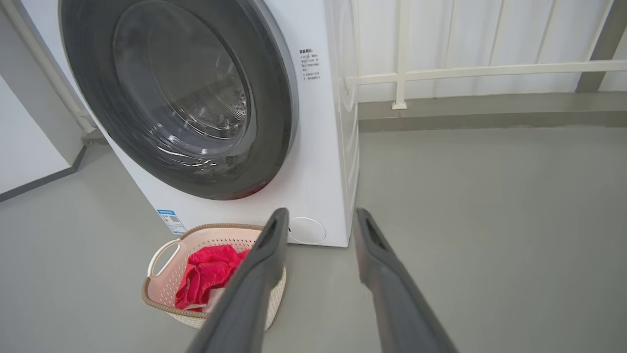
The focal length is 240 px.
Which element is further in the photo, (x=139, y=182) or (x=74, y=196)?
(x=74, y=196)

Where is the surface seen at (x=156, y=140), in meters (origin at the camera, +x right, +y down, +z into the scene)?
(-0.341, -0.076, 0.531)

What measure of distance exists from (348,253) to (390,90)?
0.896 meters

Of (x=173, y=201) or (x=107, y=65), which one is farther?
(x=173, y=201)

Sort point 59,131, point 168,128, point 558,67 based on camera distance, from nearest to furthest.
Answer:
point 168,128, point 558,67, point 59,131

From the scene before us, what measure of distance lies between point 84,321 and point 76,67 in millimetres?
605

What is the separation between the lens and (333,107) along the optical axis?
1.338ft

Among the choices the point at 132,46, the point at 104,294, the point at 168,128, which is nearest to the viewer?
the point at 132,46

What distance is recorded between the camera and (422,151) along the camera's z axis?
0.951 metres

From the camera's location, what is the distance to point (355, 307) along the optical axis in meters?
0.498

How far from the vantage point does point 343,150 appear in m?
0.490

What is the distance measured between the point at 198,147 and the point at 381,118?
83.8 centimetres

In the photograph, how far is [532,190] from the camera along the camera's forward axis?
2.234ft

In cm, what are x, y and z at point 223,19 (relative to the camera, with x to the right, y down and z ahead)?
(-12.5, -22.1, 33.8)

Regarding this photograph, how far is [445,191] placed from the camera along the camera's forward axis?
74.3 centimetres

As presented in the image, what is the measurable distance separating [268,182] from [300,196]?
8.7 centimetres

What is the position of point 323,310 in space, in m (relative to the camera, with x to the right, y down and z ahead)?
(0.024, 0.283, 0.505)

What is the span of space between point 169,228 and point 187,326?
1.084 ft

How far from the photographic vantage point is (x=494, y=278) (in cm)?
49.6

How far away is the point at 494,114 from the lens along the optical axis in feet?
3.253

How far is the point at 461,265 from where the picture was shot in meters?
0.534

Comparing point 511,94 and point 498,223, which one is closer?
point 498,223

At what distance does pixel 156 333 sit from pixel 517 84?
1.620 meters
